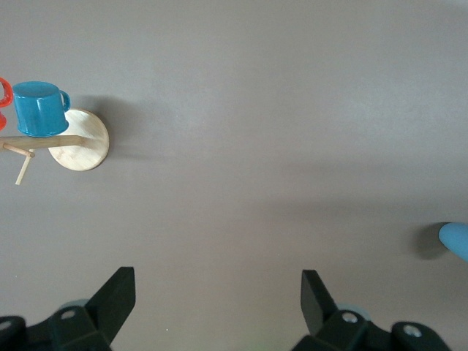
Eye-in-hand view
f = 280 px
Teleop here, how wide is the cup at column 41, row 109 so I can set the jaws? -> Approximately 9.0 cm.
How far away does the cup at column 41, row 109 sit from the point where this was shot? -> Maybe 44.6 cm.
